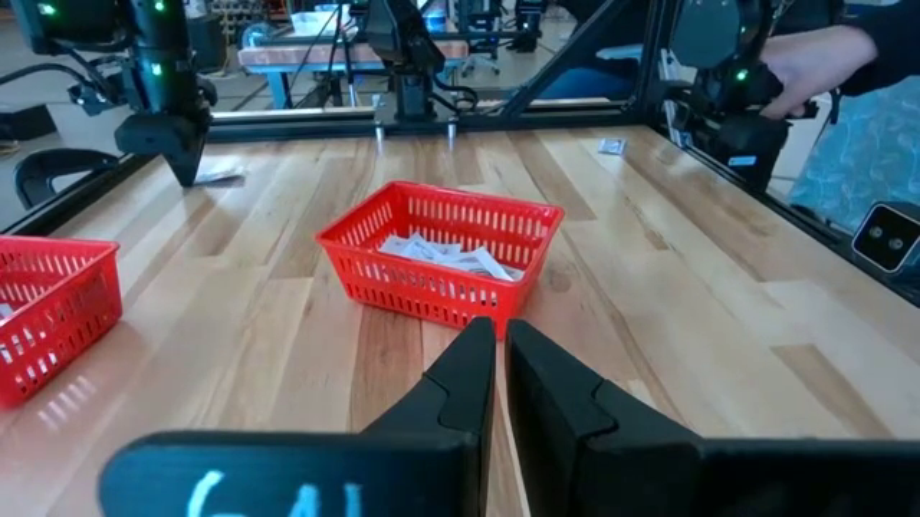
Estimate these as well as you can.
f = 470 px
left or right to line up w/ the red basket near (x=436, y=293)?
Left.

gripper pushed 310 millimetres where it points... still short of the red basket near (x=436, y=293)? (Y/N)
N.

